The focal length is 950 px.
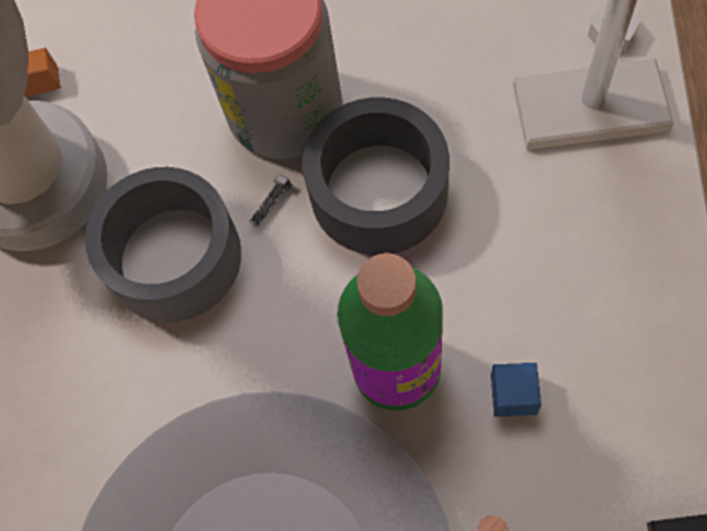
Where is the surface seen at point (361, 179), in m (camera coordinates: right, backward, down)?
(0.006, -0.695, -0.063)

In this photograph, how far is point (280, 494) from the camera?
0.61m

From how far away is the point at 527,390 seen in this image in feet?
1.97

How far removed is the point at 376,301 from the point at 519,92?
0.28 m

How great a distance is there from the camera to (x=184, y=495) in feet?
2.01

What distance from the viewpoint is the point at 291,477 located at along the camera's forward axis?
0.61 meters

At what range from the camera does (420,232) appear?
25.87 inches

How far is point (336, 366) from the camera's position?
2.114 ft

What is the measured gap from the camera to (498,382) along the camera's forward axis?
0.60 m

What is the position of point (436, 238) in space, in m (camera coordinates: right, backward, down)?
(0.060, -0.674, -0.019)

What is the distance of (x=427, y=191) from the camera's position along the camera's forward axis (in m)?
0.63

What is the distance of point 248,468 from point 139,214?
20.0cm

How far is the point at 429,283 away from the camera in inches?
20.94

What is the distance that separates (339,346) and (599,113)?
10.00 inches

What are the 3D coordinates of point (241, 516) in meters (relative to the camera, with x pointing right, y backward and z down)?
(-0.072, -0.608, 0.161)
